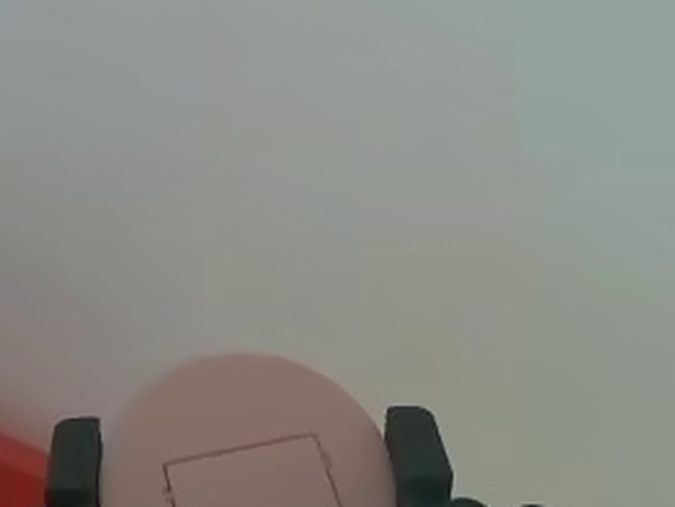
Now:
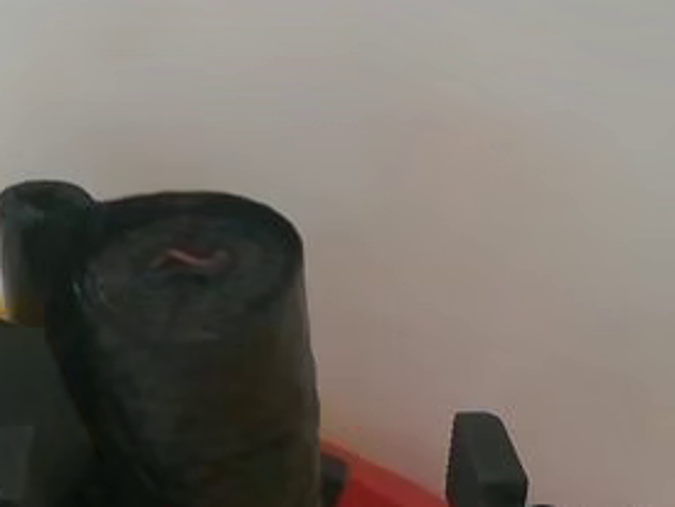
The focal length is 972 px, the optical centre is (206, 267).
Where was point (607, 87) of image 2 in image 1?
[70, 15]
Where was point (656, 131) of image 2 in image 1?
[109, 56]
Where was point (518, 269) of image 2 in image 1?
[6, 180]
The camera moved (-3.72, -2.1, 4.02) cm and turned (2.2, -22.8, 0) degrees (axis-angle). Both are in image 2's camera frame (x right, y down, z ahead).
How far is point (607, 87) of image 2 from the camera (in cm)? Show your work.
Same point in image 1: (70, 15)
Lens distortion: small
Without the rotation = (70, 15) rotated by (-2.2, 22.8, 0) degrees = (463, 49)
Disparity in x = 463 - 607 = -144 px
Pixels from centre = 463 - 206 = 257 px
Depth = (focal length * move right - pixels from centre * move ahead) / disparity = (972 * (-3.72) - 257 * 4.02) / (-144) = (-3615.84 - 1033.14) / (-144) = -4648.98 / (-144) = 32.3 cm
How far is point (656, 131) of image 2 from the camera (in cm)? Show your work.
Same point in image 1: (109, 56)
Lens distortion: small
Without the rotation = (109, 56) rotated by (-2.2, 22.8, 0) degrees = (504, 87)
Disparity in x = 504 - 656 = -152 px
Pixels from centre = 504 - 206 = 298 px
Depth = (focal length * move right - pixels from centre * move ahead) / disparity = (972 * (-3.72) - 298 * 4.02) / (-152) = (-3615.84 - 1197.96) / (-152) = -4813.8 / (-152) = 31.7 cm
